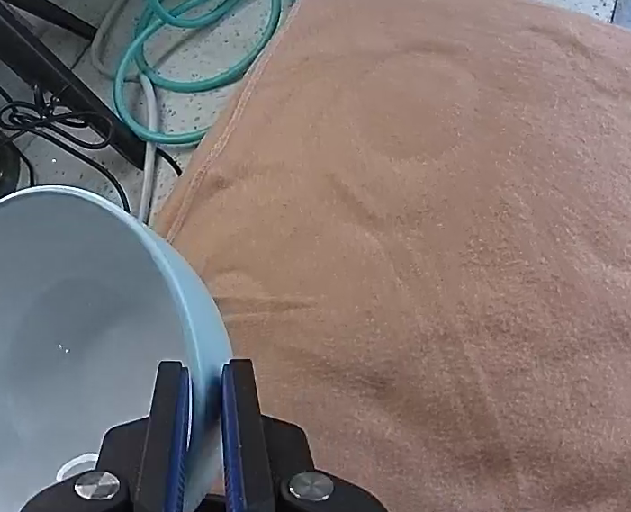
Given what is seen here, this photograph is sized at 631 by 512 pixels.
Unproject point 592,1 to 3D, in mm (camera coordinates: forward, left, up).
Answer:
(293, -182, 153)

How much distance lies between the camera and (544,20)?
0.26 m

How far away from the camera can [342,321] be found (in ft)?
0.81

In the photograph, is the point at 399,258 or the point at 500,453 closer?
the point at 500,453

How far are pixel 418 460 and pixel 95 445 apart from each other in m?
0.13

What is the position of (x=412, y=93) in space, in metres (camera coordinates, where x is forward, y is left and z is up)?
(0.271, -0.051, 0.081)

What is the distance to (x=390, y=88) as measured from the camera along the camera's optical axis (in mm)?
276

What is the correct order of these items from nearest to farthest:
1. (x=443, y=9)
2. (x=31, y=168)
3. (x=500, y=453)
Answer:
(x=500, y=453) < (x=443, y=9) < (x=31, y=168)

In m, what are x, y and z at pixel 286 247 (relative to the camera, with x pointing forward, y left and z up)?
(0.265, 0.014, 0.004)

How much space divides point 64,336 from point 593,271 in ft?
0.68

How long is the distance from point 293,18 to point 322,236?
13.6 centimetres

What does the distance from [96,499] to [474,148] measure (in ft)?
0.74

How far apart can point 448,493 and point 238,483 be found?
15.7 cm

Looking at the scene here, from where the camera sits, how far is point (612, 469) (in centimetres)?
18.8

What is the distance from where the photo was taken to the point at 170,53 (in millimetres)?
385

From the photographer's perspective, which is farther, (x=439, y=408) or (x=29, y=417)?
(x=439, y=408)

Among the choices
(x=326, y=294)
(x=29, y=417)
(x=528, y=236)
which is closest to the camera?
(x=29, y=417)

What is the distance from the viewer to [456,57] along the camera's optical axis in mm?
271

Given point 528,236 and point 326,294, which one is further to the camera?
point 326,294

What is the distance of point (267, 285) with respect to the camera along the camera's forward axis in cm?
26.3

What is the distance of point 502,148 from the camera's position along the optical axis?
24.8 centimetres

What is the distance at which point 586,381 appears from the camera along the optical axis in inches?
8.05

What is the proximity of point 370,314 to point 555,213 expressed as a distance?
94 millimetres
